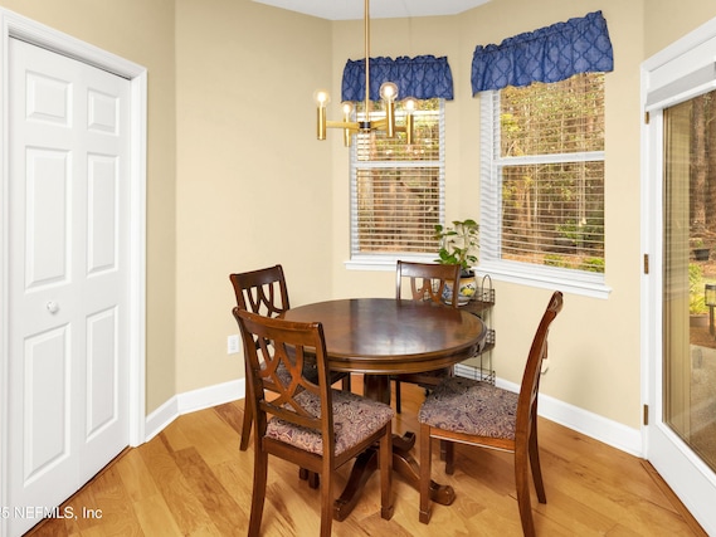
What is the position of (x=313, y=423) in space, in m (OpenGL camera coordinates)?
(-0.16, -0.57, -1.91)

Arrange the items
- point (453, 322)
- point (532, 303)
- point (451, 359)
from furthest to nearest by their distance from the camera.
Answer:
point (532, 303)
point (453, 322)
point (451, 359)

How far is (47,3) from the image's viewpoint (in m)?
2.19

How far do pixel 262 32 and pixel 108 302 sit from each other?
6.99ft

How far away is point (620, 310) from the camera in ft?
9.33

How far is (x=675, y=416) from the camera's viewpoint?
245 cm

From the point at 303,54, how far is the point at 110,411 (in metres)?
2.74

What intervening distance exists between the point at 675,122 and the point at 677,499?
1737mm

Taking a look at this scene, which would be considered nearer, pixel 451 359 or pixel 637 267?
pixel 451 359

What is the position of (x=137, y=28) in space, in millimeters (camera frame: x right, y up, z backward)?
(-1194, 1304, -2850)

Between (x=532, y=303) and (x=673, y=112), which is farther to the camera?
(x=532, y=303)

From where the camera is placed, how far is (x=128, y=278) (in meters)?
2.95

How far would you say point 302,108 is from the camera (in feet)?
12.8

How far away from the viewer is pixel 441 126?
3.94m

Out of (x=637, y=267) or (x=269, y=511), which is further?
(x=637, y=267)

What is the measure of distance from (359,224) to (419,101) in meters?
1.06

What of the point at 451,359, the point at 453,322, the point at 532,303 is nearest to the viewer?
the point at 451,359

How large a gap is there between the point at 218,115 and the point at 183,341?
59.4 inches

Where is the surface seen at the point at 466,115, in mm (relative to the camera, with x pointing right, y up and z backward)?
(792, 1121, -3796)

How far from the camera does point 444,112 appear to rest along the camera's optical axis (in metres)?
3.91

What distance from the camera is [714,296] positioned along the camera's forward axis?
83.1 inches

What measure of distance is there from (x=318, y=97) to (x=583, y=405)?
2.32 meters

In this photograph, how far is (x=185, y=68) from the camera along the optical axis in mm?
3321
